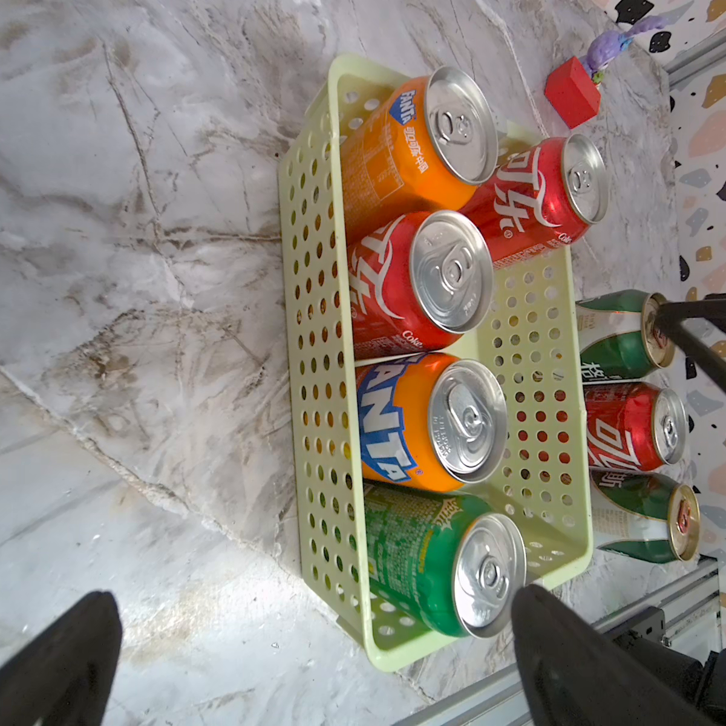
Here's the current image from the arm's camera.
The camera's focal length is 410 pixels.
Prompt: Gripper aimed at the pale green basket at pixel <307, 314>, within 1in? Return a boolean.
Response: true

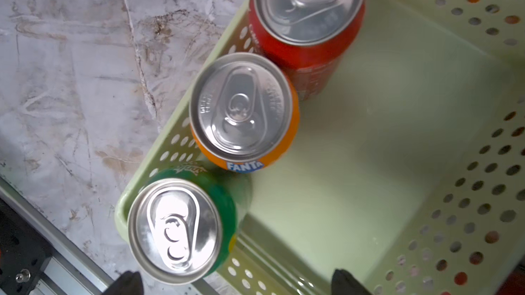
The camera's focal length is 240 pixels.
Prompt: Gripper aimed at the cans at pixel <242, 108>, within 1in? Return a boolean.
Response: false

